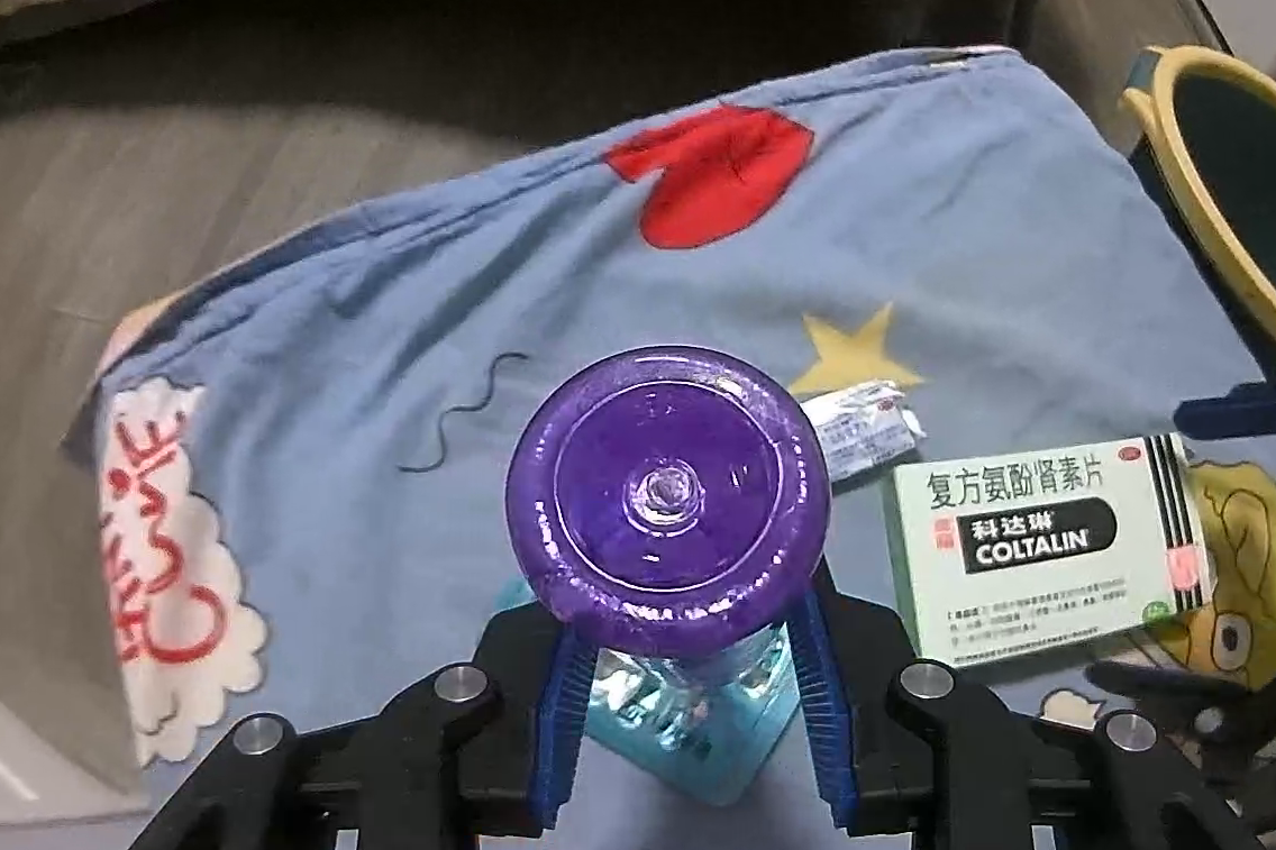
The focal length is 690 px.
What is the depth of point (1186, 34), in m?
0.817
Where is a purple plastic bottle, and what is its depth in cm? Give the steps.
Pixel: (670, 484)
Edge pixels: (512, 542), (806, 593)
Size in pixels = √((806 − 512)² + (593 − 542)²) = 298 px
Real size ≈ 3.6 cm
Distance from the camera = focal length × real size / size in pixels = 690 × 3.6 / 298 = 8.3 cm
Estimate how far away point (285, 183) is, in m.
0.563
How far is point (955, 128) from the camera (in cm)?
30.6
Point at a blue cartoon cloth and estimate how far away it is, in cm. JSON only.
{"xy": [307, 433], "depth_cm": 22.5}
